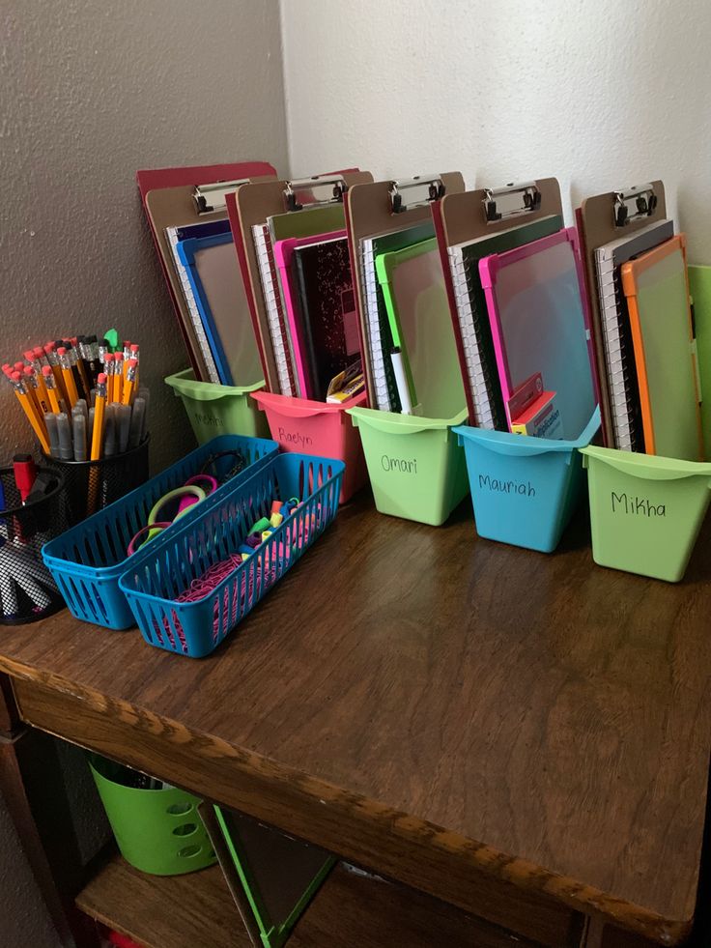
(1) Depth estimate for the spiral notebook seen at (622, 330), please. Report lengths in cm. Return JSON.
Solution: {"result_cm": 80}
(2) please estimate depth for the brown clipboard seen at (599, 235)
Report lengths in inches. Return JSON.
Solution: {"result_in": 32}
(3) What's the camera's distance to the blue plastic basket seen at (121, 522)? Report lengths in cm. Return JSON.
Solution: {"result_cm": 87}
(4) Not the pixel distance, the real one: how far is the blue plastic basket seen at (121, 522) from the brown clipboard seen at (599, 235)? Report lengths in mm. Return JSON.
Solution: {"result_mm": 498}
